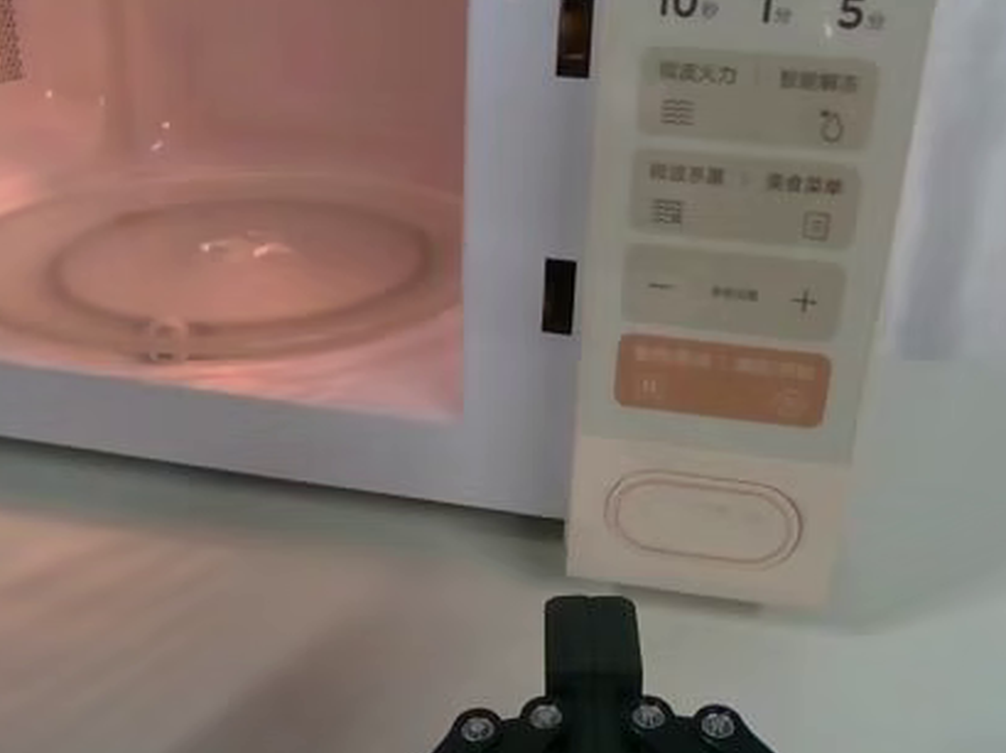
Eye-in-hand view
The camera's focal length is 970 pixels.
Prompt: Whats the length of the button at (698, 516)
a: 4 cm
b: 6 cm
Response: b

